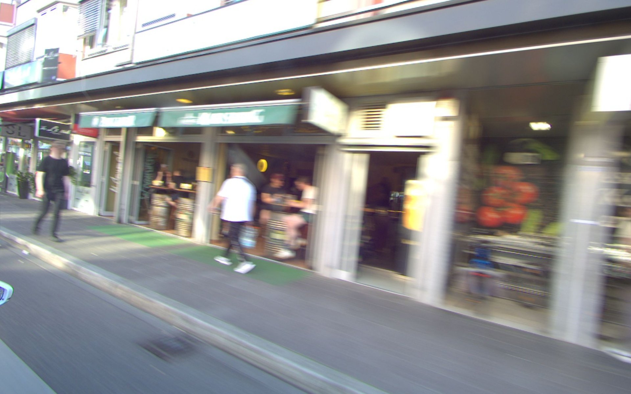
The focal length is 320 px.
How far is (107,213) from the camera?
32.8 ft

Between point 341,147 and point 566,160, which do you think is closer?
point 341,147

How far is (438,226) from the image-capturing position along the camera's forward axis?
4.62m

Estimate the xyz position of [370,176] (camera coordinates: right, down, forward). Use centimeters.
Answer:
(245, -126, 1468)

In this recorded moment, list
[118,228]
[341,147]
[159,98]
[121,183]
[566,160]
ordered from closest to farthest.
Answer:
[341,147] → [566,160] → [159,98] → [118,228] → [121,183]

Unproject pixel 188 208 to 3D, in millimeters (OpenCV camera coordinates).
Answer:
(-3082, 70, 7799)

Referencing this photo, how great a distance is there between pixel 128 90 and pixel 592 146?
8.42m

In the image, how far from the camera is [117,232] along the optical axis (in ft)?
25.5

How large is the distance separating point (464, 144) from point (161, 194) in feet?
25.2

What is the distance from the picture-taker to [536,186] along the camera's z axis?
653cm

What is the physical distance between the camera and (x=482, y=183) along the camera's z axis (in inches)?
277

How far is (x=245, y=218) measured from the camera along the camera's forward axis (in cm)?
543

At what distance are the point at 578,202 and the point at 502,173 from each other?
3.21 meters

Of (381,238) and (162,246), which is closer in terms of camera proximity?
(162,246)

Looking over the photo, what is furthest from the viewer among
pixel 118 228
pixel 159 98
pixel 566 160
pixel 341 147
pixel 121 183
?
pixel 121 183

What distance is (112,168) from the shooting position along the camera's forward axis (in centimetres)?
1016

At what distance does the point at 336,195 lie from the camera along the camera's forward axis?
18.0 feet

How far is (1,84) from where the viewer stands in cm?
1163

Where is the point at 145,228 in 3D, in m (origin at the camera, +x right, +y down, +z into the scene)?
(-4.55, 0.57, 8.61)

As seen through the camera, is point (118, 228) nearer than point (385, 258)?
No

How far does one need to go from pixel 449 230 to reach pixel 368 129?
197cm

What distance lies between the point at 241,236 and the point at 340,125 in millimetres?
2410

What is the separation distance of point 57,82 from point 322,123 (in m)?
9.20
